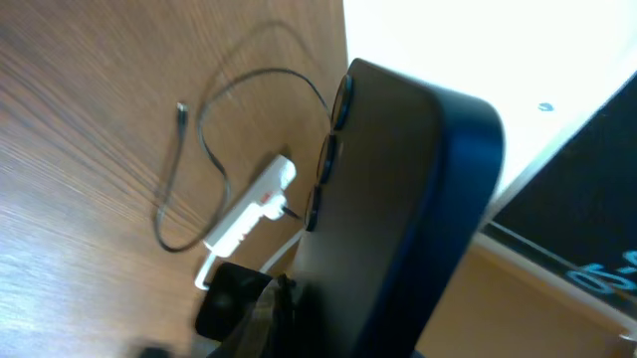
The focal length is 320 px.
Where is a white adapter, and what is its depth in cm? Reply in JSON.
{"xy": [262, 203], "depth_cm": 53.8}
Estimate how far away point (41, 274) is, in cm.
32.7
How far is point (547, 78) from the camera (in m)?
0.40
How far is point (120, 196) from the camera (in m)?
0.36
